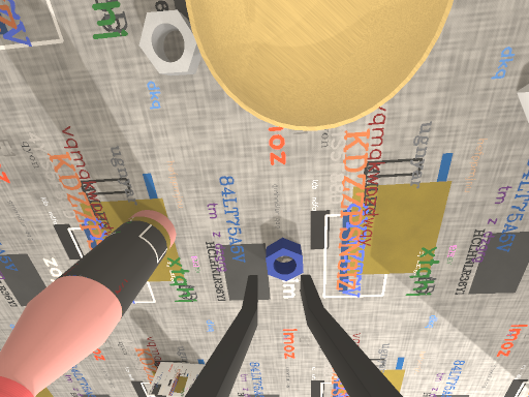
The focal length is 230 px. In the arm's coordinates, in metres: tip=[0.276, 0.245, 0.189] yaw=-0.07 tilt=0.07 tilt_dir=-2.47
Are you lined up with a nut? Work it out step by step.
Nut: pixel (287, 267)
Going straight down, the gripper lands at: (277, 204)
Error right in the image ≈ 0.013 m
Error up in the image ≈ -0.073 m
Image right, in the arm's axes = (cos(yaw), sin(yaw)) = (cos(-0.07), sin(-0.07)) = (0.998, -0.070)
Image up, in the arm's axes = (-sin(yaw), cos(yaw)) = (0.070, 0.998)
Move = error right × image right + error up × image up = 0.013 × (0.998, -0.070) + (-0.073) × (0.070, 0.998) = (0.008, -0.074) m
New position = tip + move = (0.276, 0.245) + (0.008, -0.074) = (0.284, 0.171) m
Length of the move = √(0.008² + (-0.074)²) = 0.074 m
Lined up (within 0.02 m)? 0.074 ≥ 0.02, so no
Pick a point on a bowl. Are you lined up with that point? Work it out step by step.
Bowl: pixel (314, 54)
Going straight down, the gripper lands at: (277, 204)
Error right in the image ≈ 0.027 m
Error up in the image ≈ 0.133 m
Image right, in the arm's axes = (cos(yaw), sin(yaw)) = (cos(-0.07), sin(-0.07)) = (0.998, -0.070)
Image up, in the arm's axes = (-sin(yaw), cos(yaw)) = (0.070, 0.998)
Move = error right × image right + error up × image up = 0.027 × (0.998, -0.070) + 0.133 × (0.070, 0.998) = (0.036, 0.131) m
New position = tip + move = (0.276, 0.245) + (0.036, 0.131) = (0.312, 0.376) m
Length of the move = √(0.036² + 0.131²) = 0.136 m
Lined up (within 0.02 m)? 0.136 ≥ 0.02, so no
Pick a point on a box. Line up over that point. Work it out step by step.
Box: pixel (174, 379)
Going straight down, the gripper lands at: (277, 204)
Error right in the image ≈ -0.142 m
Error up in the image ≈ -0.266 m
Image right, in the arm's axes = (cos(yaw), sin(yaw)) = (cos(-0.07), sin(-0.07)) = (0.998, -0.070)
Image up, in the arm's axes = (-sin(yaw), cos(yaw)) = (0.070, 0.998)
Move = error right × image right + error up × image up = -0.142 × (0.998, -0.070) + (-0.266) × (0.070, 0.998) = (-0.160, -0.256) m
New position = tip + move = (0.276, 0.245) + (-0.160, -0.256) = (0.116, -0.011) m
Length of the move = √((-0.160)² + (-0.256)²) = 0.302 m
Lined up to begin with (within 0.02 m)? 0.302 ≥ 0.02, so no
